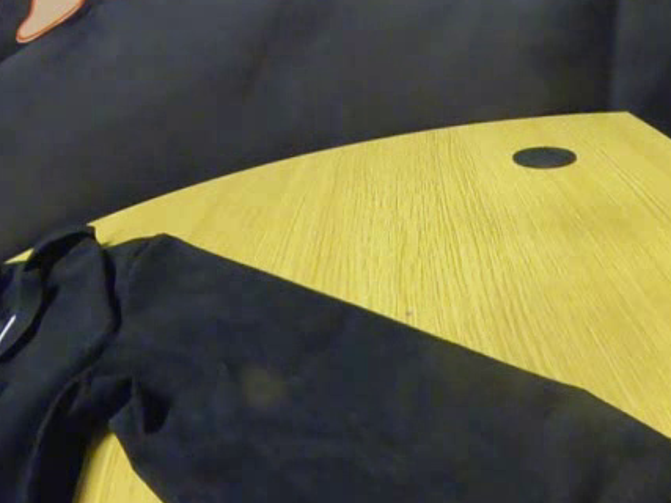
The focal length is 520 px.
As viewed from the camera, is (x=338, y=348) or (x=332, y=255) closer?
(x=338, y=348)

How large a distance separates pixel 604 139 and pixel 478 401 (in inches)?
15.72

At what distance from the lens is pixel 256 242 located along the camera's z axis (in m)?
0.395

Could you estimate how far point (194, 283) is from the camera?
1.094 ft

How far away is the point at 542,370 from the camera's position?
0.657 ft

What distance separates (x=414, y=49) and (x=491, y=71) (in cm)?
9.2

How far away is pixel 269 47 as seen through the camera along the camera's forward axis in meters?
0.556

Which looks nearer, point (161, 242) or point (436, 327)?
point (436, 327)

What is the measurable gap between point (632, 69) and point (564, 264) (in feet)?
1.414

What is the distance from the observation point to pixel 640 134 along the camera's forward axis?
18.33 inches

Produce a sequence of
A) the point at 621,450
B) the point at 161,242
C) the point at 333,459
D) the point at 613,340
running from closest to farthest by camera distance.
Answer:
the point at 621,450, the point at 333,459, the point at 613,340, the point at 161,242

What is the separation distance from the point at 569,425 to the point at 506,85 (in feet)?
1.658

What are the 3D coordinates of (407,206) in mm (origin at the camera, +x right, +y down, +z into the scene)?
(52, -38, 388)

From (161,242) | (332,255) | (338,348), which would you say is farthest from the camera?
(161,242)

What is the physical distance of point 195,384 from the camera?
0.794 feet

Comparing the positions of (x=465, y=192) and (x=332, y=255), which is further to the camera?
(x=465, y=192)

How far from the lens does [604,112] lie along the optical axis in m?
0.563

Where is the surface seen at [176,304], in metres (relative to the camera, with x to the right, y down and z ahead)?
(-0.101, 0.029, 0.314)

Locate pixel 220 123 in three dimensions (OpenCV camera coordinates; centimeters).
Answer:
(-14.9, -17.7, 60.0)

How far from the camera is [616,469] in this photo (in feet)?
0.440

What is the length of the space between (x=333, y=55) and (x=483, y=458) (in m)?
0.522

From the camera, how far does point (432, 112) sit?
1.906 ft

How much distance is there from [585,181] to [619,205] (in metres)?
0.054
